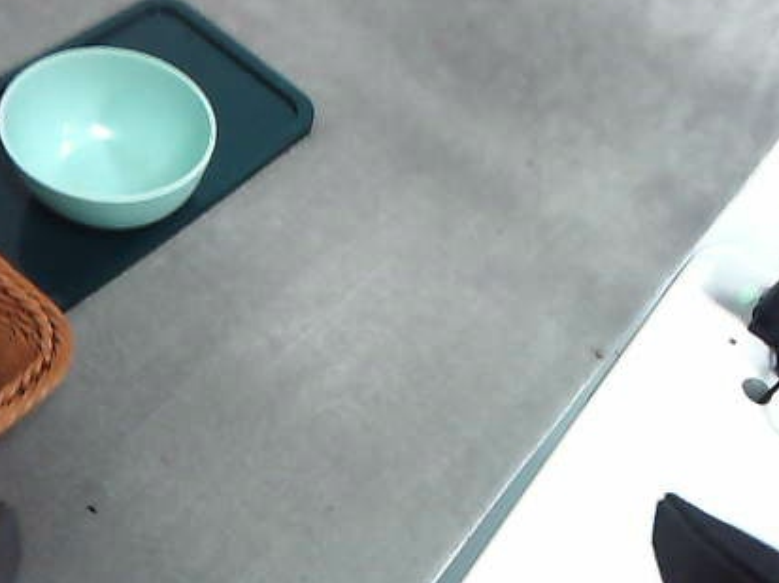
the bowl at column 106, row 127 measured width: 4.7 inches
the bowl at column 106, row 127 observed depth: 21.8 inches
